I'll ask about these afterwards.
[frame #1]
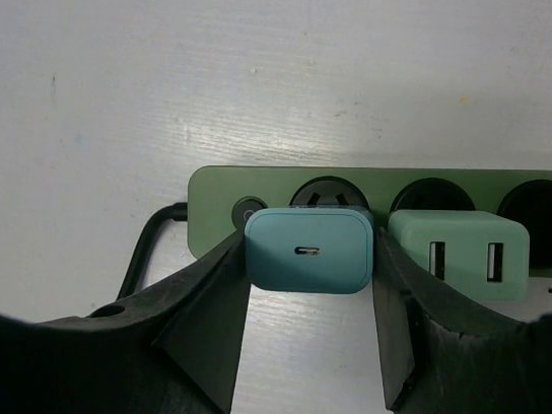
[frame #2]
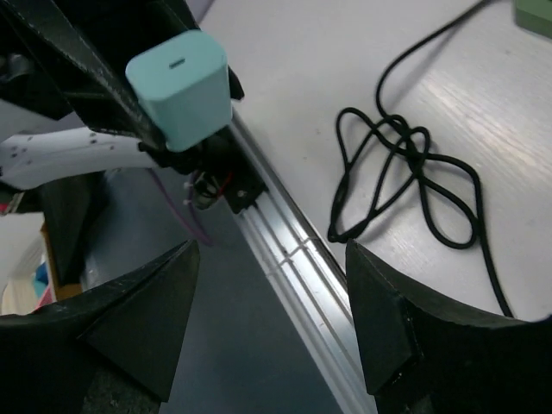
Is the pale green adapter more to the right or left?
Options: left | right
left
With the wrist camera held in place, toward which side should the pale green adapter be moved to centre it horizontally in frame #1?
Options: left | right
left
